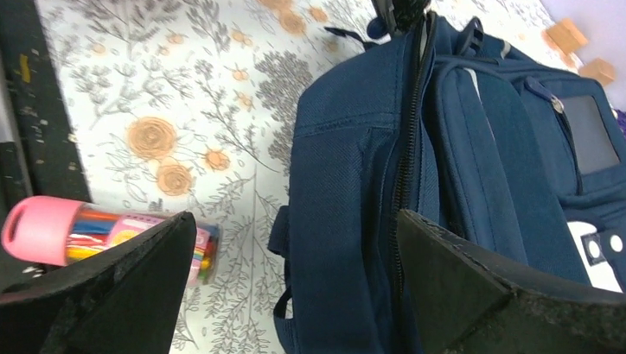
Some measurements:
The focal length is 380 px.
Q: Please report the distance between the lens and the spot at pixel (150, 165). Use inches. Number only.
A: 12
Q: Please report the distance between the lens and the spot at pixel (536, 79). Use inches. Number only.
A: 14
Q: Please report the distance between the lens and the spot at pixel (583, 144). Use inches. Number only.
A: 15
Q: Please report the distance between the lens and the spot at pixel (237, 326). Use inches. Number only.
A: 11
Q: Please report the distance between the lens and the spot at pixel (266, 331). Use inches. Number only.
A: 11
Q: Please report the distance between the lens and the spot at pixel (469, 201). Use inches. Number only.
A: 8
